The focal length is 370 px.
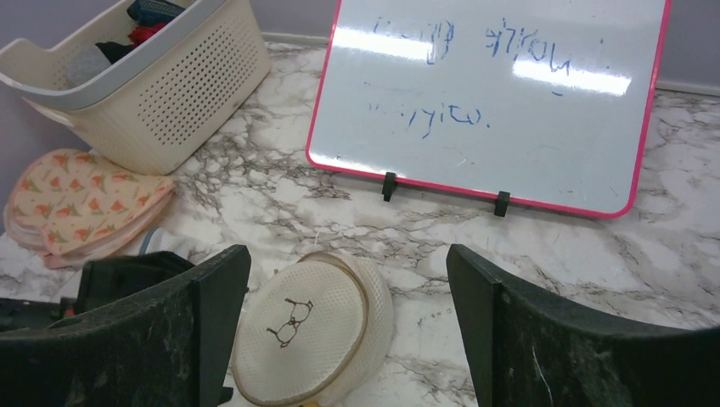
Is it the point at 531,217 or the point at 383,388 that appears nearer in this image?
the point at 383,388

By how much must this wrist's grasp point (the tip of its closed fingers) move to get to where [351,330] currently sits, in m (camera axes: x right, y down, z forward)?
(-0.005, 0.107, 0.221)

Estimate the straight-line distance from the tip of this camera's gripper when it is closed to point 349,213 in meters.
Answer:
0.372

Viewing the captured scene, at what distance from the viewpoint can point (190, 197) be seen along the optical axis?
59.2 cm

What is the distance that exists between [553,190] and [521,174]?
0.134 feet

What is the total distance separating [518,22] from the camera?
470 mm

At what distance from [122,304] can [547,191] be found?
0.457 m

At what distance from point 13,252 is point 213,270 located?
0.714m

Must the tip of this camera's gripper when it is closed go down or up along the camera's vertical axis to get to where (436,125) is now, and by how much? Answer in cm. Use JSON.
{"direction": "up", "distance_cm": 12.5}

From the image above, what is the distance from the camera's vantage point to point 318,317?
393mm

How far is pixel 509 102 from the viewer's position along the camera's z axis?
464 millimetres

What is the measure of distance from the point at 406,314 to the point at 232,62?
1.686 feet

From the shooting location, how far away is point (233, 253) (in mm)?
131

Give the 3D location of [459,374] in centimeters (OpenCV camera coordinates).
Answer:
(10.2, 17.7, 38.4)

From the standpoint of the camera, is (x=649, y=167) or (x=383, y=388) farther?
(x=649, y=167)

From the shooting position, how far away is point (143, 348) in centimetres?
7.7

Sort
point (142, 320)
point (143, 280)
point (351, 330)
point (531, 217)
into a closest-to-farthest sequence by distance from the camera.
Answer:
point (142, 320)
point (143, 280)
point (351, 330)
point (531, 217)

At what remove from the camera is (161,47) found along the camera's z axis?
514mm

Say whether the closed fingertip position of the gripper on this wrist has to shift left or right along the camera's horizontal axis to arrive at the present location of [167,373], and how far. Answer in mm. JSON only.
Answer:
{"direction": "left", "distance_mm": 39}

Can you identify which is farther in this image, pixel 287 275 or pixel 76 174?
pixel 76 174

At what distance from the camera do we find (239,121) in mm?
676

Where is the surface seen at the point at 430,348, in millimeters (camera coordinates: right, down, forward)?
(74, 157, 404)

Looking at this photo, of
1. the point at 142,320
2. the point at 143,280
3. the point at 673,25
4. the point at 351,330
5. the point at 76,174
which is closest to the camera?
the point at 142,320

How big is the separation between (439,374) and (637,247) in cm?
27.5

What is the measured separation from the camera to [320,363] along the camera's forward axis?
0.359 m

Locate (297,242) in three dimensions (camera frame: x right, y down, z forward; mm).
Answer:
(-90, 50, 510)

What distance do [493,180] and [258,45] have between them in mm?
501
